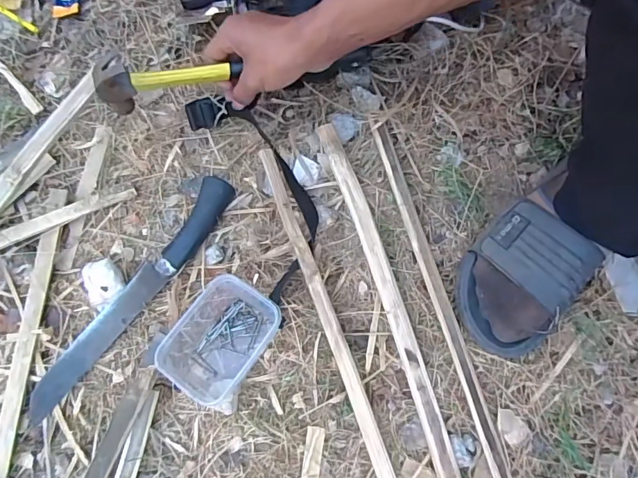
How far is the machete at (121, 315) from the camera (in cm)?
45.7
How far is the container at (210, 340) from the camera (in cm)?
42.5
